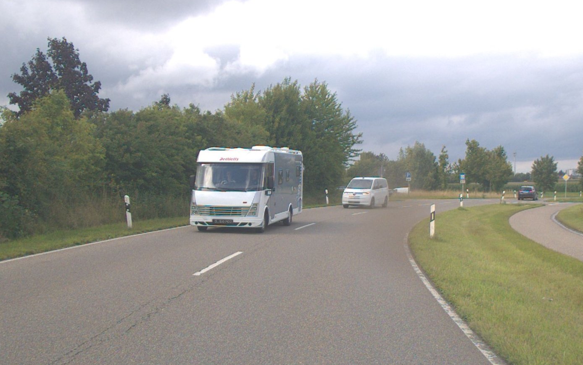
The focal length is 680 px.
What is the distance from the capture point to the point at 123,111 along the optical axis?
31464mm

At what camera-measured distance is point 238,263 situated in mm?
12947

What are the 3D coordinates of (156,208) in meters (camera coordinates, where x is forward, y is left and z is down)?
(28.42, 5.60, 1.02)

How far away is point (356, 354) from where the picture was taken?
20.1 feet

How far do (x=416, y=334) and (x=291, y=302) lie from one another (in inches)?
86.2

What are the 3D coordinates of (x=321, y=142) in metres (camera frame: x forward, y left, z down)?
(52.18, -2.30, -2.97)

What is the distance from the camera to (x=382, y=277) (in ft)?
37.6

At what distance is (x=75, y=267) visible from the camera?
38.6 feet

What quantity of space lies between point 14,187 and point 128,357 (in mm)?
14134

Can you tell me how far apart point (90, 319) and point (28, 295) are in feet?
6.63

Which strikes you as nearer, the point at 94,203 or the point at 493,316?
the point at 493,316

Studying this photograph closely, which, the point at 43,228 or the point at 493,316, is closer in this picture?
the point at 493,316

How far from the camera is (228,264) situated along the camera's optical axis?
12.8 meters

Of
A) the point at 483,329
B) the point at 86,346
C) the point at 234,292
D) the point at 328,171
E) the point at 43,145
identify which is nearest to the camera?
the point at 86,346

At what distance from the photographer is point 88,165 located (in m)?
25.3

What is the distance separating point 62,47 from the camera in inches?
1486

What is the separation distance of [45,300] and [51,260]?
4.41m

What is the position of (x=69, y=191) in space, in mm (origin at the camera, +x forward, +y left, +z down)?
(22462, 7237, 288)

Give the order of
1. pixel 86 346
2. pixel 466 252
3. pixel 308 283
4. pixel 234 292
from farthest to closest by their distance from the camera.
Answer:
pixel 466 252
pixel 308 283
pixel 234 292
pixel 86 346

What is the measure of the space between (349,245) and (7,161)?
9.22 m

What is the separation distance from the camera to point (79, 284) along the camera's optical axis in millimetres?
9904

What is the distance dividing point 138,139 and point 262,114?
17474 millimetres

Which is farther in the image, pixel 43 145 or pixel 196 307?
pixel 43 145
